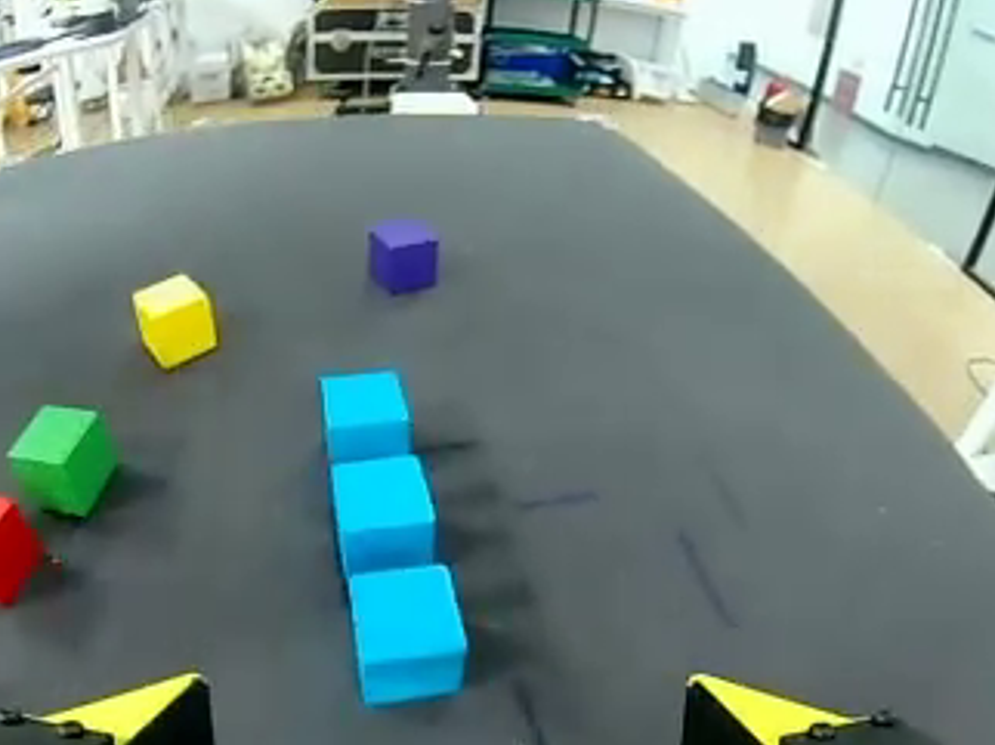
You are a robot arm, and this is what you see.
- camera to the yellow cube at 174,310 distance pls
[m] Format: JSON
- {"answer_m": 0.280}
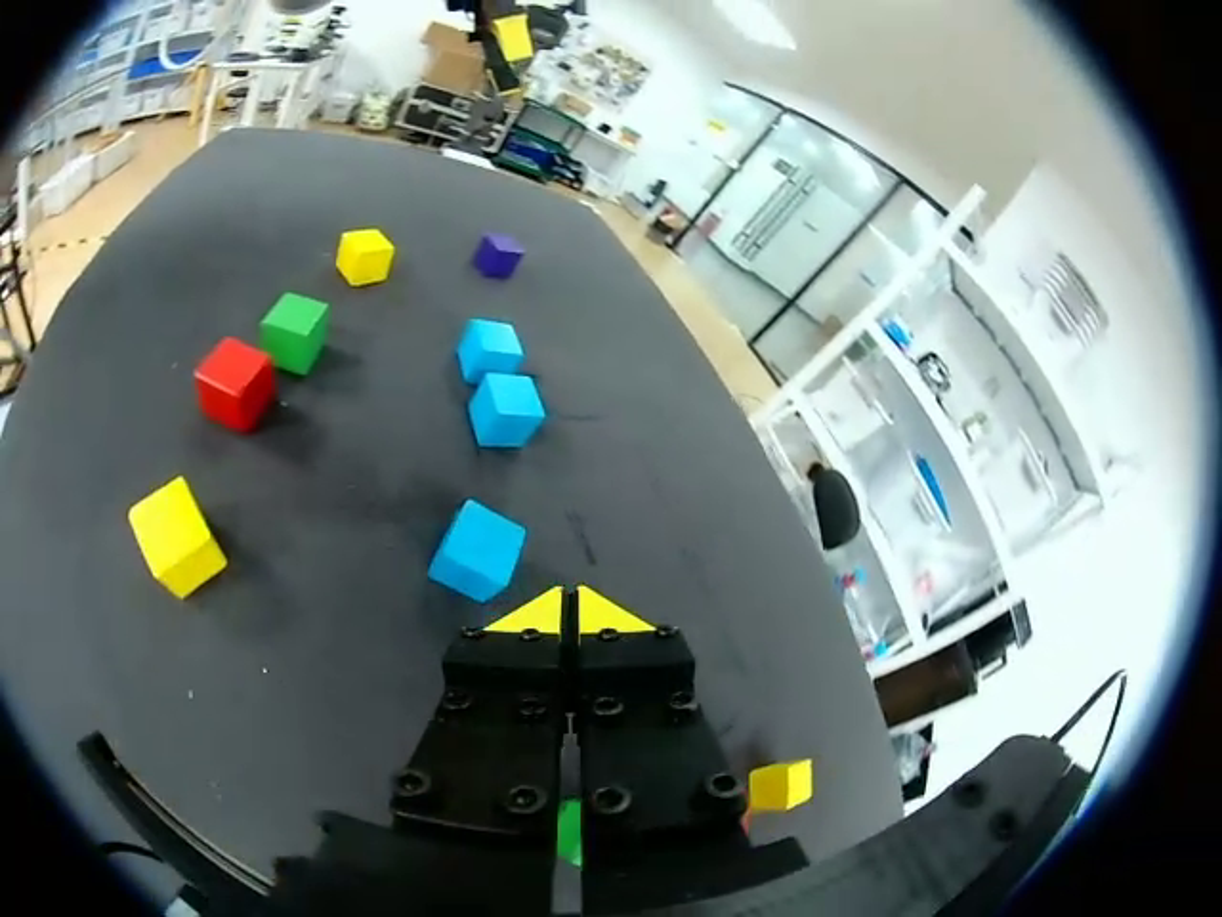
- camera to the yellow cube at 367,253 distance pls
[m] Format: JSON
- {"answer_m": 0.227}
